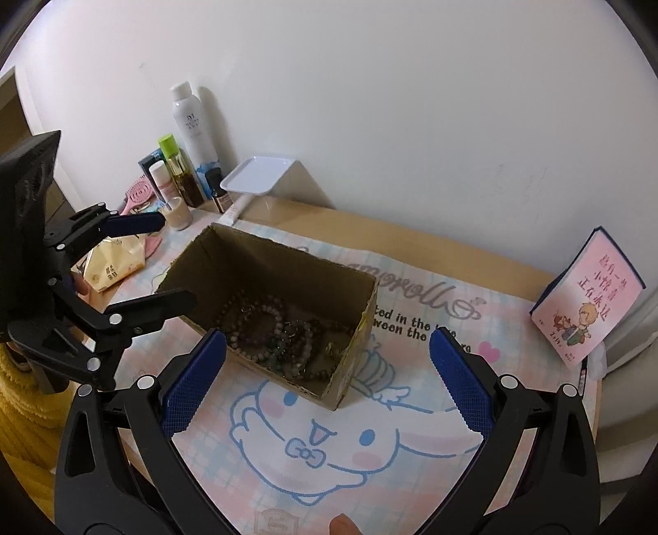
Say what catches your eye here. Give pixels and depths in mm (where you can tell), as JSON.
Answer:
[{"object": "snack packet", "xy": [111, 264], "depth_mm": 316}, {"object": "desk mat", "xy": [329, 445], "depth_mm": 206}, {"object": "bracelets", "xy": [280, 333]}]

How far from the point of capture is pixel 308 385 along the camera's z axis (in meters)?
0.25

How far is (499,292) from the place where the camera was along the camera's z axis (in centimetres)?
28.5

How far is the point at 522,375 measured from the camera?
0.21 m

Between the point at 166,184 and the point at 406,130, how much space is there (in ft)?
1.39

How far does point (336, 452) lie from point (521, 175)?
392mm

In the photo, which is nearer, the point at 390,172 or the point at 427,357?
the point at 427,357

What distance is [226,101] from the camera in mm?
320

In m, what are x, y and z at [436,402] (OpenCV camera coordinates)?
(0.116, 0.148, 0.220)

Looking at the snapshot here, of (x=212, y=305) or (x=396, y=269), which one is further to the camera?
(x=396, y=269)

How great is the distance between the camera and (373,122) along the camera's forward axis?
0.27 m

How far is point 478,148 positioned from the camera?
0.25 meters

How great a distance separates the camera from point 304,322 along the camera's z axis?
281 millimetres

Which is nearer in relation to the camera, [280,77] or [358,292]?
[358,292]

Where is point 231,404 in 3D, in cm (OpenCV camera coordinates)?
(-10.6, 15.7, 23.4)

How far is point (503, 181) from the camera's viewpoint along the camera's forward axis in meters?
0.26

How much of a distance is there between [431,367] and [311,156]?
32.0 cm

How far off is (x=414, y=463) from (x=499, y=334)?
182 millimetres
